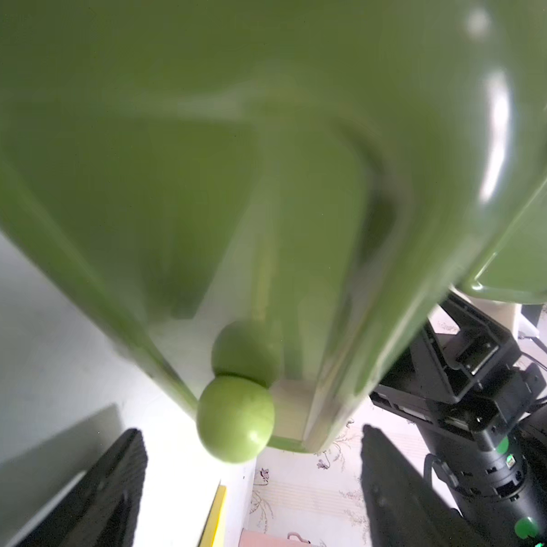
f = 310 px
Question: how far r the fingers from the round light-green knob at 248,430
Answer: Around 1.5 centimeters, I'd say.

